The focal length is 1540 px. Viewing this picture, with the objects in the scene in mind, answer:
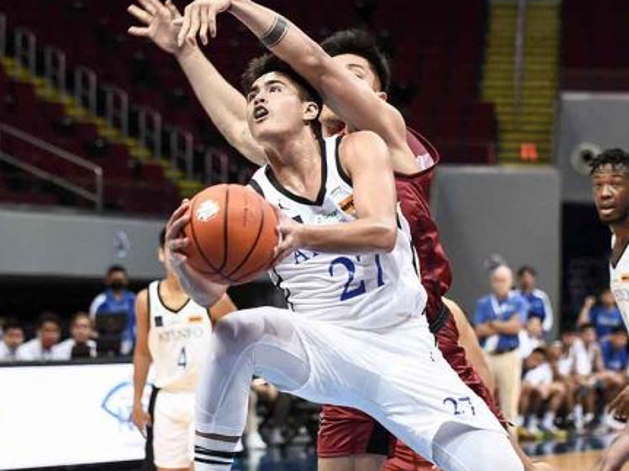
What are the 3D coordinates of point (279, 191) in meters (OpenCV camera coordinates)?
(-0.12, -0.15, 5.12)

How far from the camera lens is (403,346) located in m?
4.95

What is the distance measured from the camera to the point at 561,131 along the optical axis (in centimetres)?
2379

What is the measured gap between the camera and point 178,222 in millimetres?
4502

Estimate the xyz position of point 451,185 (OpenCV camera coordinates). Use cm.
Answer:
(202, -73, 2264)

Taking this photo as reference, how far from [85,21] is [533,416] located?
34.4 ft

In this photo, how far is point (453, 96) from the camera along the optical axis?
2474 centimetres

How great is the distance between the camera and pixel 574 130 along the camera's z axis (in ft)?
78.0

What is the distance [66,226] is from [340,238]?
14.7 m

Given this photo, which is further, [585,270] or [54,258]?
[585,270]

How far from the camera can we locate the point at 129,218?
64.3 ft

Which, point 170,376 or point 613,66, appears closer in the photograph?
point 170,376

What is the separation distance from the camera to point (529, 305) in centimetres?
1855

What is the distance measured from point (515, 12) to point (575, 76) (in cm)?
478

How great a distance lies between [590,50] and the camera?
86.0 ft

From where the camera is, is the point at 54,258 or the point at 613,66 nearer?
the point at 54,258

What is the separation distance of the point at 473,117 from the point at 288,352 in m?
19.1

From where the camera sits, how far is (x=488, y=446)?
4.90m

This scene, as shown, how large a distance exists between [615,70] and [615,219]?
1825 centimetres

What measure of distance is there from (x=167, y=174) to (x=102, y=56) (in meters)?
3.25

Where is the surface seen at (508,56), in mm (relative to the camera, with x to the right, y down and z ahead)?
(3385, -3129, 26858)

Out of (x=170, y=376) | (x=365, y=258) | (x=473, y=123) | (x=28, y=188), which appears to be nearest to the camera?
(x=365, y=258)

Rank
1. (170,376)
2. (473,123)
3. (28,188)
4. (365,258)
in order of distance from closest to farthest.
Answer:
(365,258) → (170,376) → (28,188) → (473,123)
